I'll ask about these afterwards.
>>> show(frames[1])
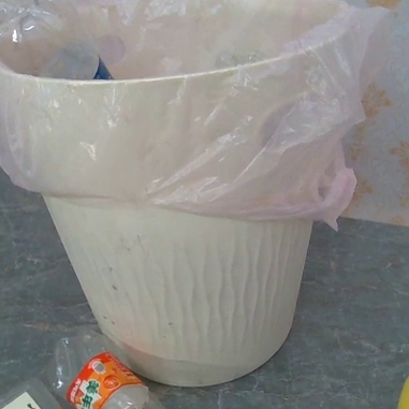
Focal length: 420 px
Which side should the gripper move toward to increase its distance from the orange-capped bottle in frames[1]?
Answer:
right
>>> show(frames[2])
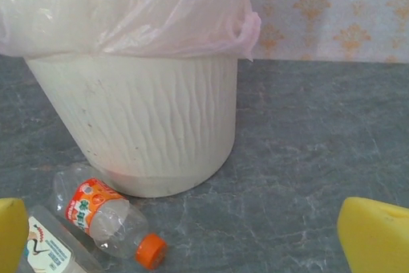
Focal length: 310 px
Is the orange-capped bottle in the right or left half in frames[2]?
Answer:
left
